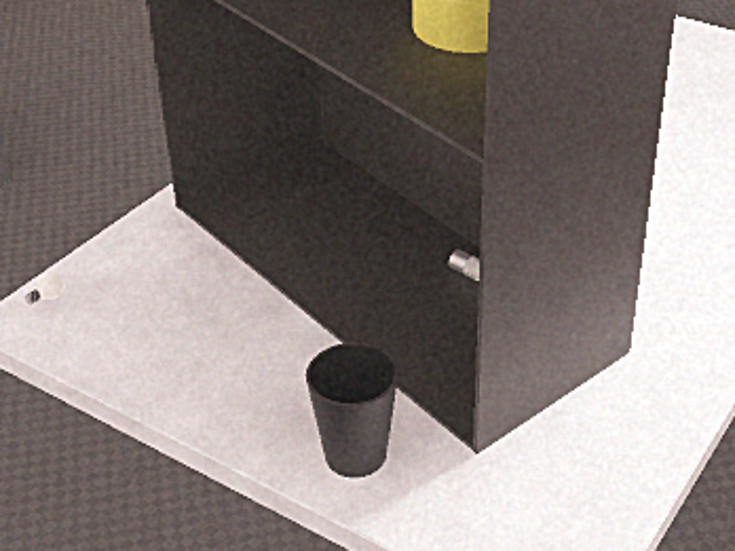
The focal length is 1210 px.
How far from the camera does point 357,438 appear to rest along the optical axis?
102.3cm

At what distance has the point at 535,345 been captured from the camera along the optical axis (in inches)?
41.48

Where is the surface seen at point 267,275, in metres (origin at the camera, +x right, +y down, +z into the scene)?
(-0.105, 0.000, 1.280)

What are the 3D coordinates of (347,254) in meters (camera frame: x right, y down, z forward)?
(-0.021, -0.023, 1.305)

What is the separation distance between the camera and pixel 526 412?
1100 mm

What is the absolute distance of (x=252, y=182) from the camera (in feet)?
4.652

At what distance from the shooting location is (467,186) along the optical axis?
4.192ft

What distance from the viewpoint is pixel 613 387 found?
1139 mm

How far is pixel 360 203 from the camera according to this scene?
1379mm

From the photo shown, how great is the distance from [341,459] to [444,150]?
0.389 metres

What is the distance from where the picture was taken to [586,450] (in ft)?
3.535

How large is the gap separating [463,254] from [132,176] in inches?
64.48

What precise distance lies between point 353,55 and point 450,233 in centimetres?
35.6

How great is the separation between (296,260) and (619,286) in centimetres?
36.6

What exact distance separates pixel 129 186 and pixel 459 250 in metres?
1.594

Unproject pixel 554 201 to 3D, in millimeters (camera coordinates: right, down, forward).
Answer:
(150, -59, 966)

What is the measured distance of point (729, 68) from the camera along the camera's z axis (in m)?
1.618
